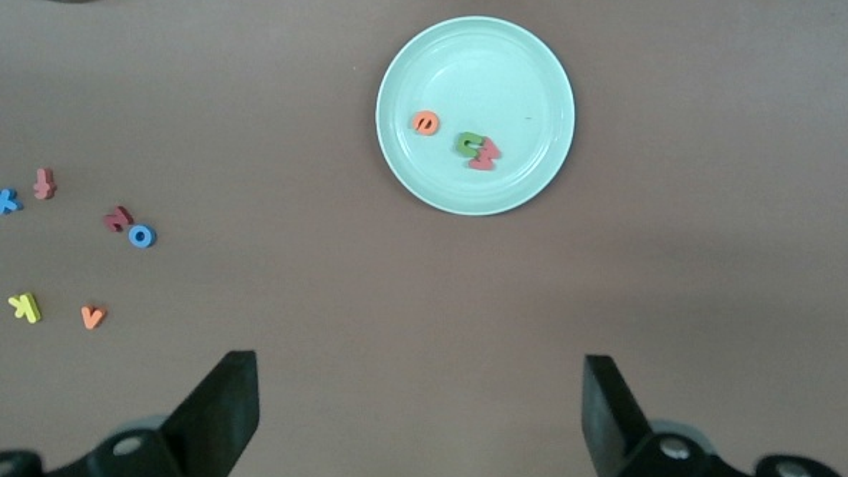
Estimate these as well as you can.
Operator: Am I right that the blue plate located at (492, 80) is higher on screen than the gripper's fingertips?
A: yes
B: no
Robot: A
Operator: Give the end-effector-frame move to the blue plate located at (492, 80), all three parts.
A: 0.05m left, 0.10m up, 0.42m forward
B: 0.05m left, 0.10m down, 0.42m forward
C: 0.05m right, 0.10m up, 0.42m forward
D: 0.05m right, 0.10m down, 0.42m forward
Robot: C
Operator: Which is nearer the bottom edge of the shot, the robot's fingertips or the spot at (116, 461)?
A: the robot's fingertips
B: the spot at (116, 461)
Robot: B
